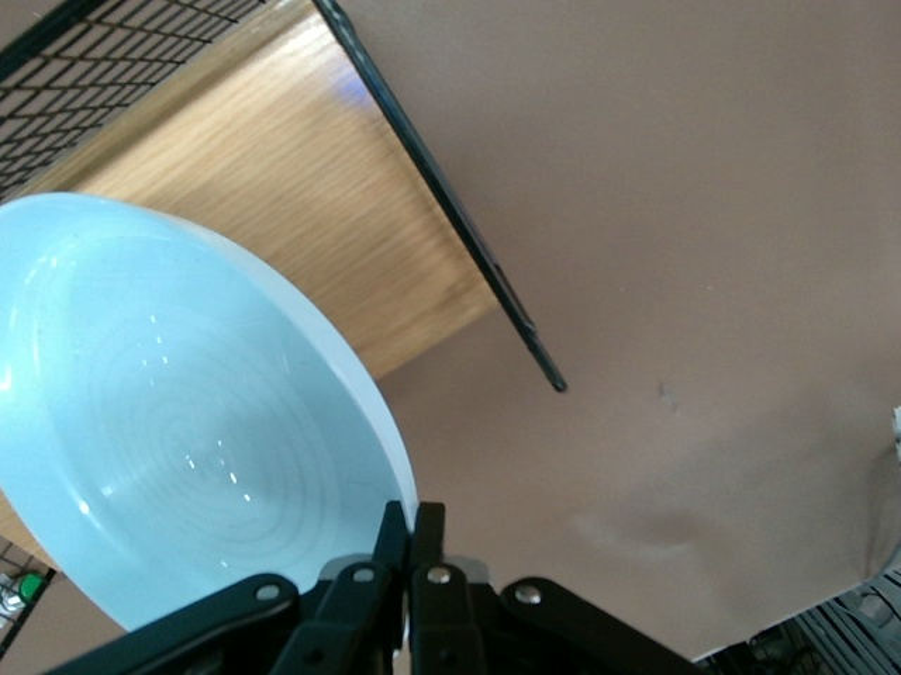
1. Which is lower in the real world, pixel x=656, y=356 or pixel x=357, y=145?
It's pixel x=656, y=356.
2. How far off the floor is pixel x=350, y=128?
It's 0.163 m up.
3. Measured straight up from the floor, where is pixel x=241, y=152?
Its height is 0.163 m.
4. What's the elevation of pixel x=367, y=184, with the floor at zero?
It's 0.163 m up.
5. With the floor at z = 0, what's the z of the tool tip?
I'd estimate 0.275 m.
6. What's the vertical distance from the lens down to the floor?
It's 0.395 m up.
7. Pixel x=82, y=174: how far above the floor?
Its height is 0.162 m.
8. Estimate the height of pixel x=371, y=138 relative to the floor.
It's 0.163 m up.
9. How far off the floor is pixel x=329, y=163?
Its height is 0.163 m.
